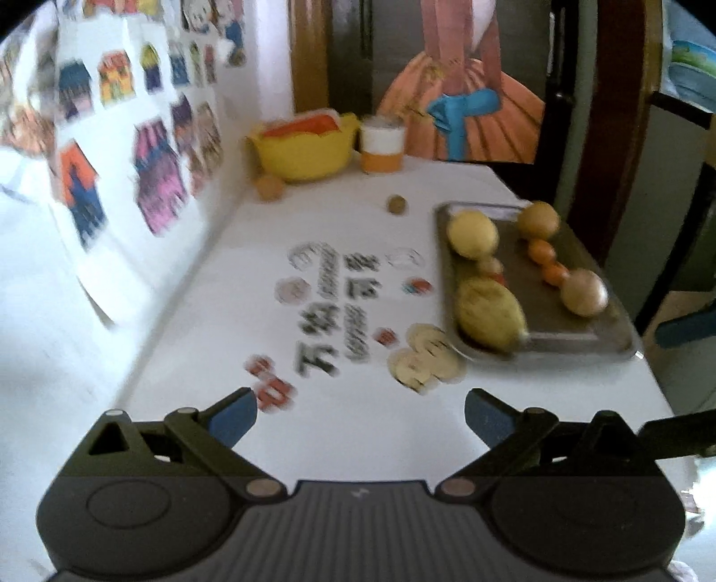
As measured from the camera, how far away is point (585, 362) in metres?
0.25

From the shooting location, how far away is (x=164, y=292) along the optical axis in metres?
0.31

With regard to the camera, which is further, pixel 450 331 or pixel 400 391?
pixel 450 331

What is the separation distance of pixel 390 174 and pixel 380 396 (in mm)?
468

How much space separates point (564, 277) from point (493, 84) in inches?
32.72

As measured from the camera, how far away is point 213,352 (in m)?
0.27

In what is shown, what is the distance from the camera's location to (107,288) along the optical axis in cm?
20.8

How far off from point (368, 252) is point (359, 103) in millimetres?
657

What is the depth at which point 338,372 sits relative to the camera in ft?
0.84

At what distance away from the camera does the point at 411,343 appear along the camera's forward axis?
0.919ft

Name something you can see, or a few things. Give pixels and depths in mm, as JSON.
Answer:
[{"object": "metal tray", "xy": [582, 334], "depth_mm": 275}, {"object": "brown-yellow fruit", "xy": [538, 220], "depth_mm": 371}, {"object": "pale round fruit", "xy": [584, 293], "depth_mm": 271}, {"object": "yellow round fruit", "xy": [472, 234], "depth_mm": 348}, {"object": "small brown fruit", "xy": [397, 205], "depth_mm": 455}, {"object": "yellow bowl", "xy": [304, 150], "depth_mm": 492}]

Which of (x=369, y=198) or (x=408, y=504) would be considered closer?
(x=408, y=504)

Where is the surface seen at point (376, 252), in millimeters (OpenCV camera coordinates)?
(18, -67, 386)

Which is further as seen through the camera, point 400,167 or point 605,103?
point 605,103

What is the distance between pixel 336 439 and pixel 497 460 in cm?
16.4

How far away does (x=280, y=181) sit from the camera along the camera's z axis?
499 millimetres

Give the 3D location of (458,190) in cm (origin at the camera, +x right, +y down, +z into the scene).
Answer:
(17.1, -20.9, 53.9)

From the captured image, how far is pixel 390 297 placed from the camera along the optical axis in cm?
32.5
